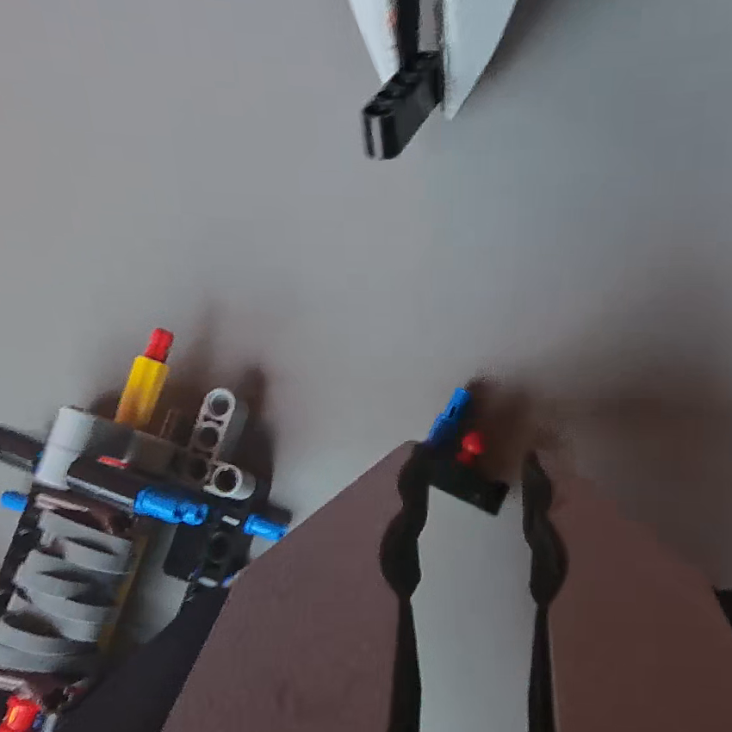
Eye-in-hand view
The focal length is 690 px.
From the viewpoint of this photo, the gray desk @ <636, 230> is 168 mm away.
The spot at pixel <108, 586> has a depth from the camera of 162 mm.
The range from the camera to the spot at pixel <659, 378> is 158 mm.
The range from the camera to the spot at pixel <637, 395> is 159 mm.
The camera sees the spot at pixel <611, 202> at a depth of 172 mm.
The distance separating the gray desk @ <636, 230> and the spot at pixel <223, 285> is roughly 104 mm.
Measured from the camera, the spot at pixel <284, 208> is 196 mm away.
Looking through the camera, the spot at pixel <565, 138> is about 179 mm away.
